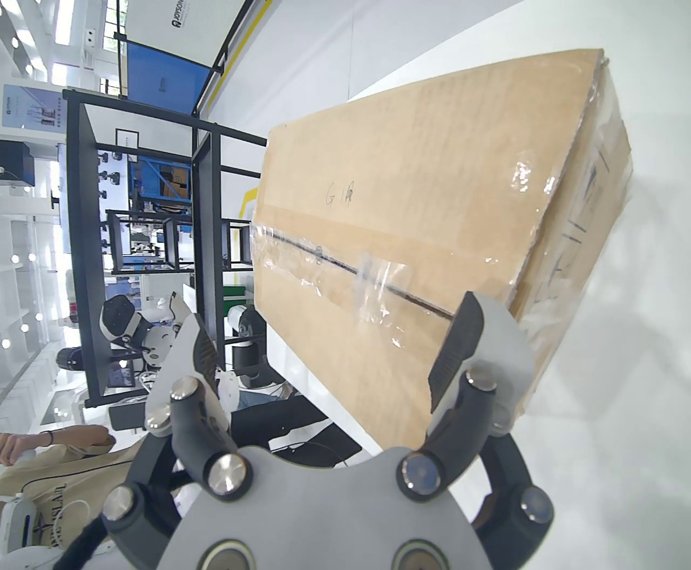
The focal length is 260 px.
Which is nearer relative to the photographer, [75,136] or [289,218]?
[289,218]

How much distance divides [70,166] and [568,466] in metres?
1.036

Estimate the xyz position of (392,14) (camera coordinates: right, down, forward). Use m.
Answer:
(0.280, -1.266, 1.071)

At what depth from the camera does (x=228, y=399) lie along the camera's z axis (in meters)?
0.505

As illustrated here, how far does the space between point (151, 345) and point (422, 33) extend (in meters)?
1.421

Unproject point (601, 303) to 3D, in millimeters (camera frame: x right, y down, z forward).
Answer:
(224, 12, 197)

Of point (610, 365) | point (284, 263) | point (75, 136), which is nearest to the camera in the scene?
point (610, 365)

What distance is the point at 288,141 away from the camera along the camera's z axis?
286mm

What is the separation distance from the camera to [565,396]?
0.221 metres

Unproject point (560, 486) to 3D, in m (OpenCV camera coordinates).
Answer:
(0.217, 0.186, 0.222)

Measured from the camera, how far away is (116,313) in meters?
0.341

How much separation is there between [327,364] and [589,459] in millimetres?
249

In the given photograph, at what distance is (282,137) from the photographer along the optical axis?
296 mm

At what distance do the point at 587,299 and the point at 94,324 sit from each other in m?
0.959

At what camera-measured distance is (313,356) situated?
0.269 metres

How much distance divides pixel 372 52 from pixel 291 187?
4.623 ft

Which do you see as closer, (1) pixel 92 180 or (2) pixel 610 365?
(2) pixel 610 365

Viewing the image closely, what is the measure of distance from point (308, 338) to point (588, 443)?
0.273 m

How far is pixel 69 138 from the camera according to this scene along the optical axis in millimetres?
577

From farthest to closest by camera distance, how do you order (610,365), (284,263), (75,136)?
(75,136) > (284,263) > (610,365)

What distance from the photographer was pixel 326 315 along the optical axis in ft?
0.809

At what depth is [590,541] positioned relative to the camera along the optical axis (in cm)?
19.9
